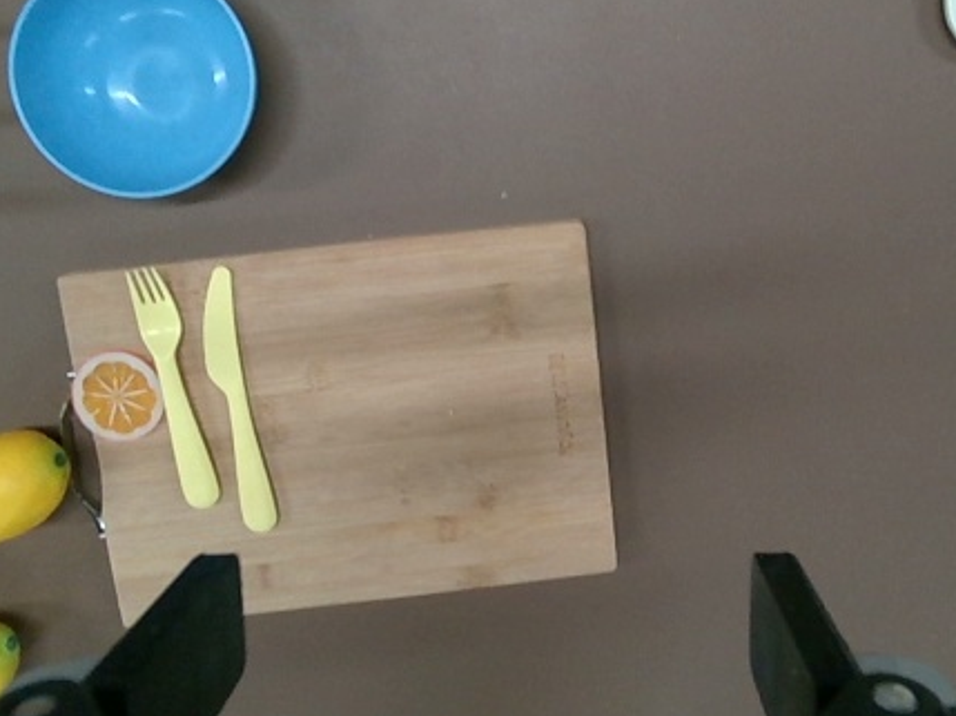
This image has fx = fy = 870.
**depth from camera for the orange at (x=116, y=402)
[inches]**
around 21.4 inches

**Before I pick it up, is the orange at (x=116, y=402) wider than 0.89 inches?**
yes

